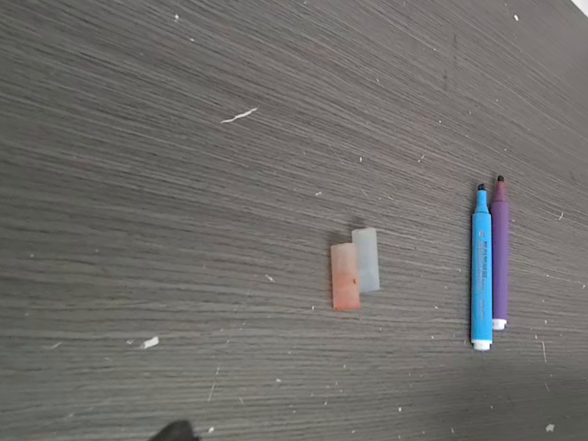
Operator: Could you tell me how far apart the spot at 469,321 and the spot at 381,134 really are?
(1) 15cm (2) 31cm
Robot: (1)
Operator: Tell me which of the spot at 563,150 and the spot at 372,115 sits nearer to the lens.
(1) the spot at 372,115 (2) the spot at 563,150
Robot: (1)
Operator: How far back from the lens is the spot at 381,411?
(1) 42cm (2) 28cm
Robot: (2)
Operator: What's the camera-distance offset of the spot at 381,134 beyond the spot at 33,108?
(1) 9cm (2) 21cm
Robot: (1)
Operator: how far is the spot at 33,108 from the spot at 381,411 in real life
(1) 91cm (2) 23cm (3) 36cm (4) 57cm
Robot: (2)
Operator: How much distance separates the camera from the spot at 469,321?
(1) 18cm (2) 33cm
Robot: (2)
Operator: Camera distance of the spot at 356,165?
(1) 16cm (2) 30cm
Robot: (2)
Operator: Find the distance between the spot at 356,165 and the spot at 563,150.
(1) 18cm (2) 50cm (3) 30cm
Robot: (3)
